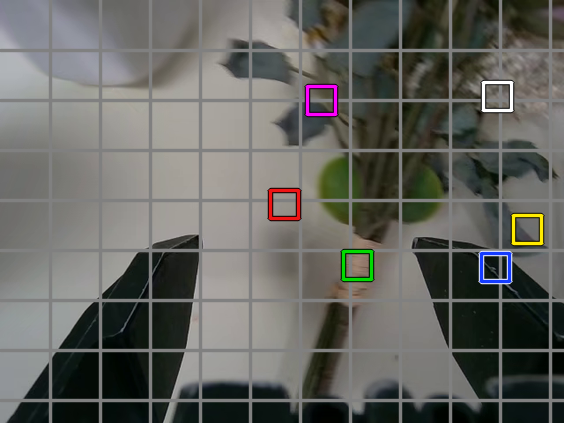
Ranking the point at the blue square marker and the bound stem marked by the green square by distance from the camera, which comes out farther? bound stem marked by the green square
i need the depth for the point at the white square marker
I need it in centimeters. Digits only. 15.4
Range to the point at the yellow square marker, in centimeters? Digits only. 15.0
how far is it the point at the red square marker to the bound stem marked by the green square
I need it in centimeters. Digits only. 4.1
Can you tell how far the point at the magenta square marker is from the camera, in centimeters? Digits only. 16.3
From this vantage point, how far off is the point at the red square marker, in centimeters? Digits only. 15.3
